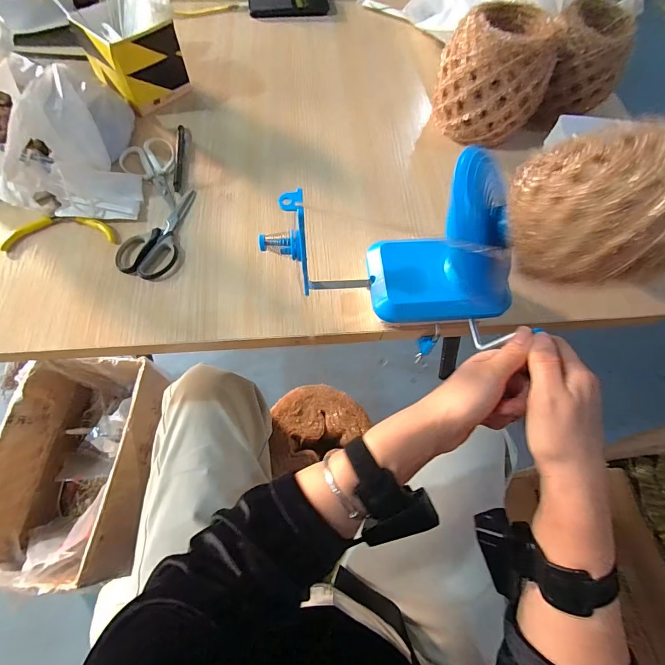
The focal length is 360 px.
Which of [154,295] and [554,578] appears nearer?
[554,578]

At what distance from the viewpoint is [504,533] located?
29.7 centimetres

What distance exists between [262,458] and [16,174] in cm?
53.5

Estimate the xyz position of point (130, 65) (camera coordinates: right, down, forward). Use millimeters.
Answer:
(-290, -381, 523)

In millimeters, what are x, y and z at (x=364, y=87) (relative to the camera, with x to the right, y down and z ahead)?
(55, -431, 642)

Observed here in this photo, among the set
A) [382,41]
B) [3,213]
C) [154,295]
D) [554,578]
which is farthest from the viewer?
[382,41]

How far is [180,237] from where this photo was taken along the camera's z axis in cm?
46.7

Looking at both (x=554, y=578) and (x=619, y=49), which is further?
(x=619, y=49)

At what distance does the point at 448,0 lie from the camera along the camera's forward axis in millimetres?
659

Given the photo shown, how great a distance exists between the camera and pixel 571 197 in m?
0.250

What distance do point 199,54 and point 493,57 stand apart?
0.501m

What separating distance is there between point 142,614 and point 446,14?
937 millimetres

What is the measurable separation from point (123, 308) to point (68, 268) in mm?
97

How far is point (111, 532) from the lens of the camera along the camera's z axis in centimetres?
70.0

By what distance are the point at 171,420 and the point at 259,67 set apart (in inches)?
24.80

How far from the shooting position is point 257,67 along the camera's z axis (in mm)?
653

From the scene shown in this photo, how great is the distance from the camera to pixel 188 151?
0.542 m

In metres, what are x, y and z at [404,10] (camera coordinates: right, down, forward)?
(0.144, -0.640, 0.729)

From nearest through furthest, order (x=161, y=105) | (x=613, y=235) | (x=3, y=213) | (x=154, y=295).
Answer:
(x=613, y=235) < (x=154, y=295) < (x=3, y=213) < (x=161, y=105)

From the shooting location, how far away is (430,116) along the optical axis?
593mm

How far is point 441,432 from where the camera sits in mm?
295

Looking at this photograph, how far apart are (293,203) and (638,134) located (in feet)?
0.766

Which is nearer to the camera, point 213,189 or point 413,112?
point 213,189
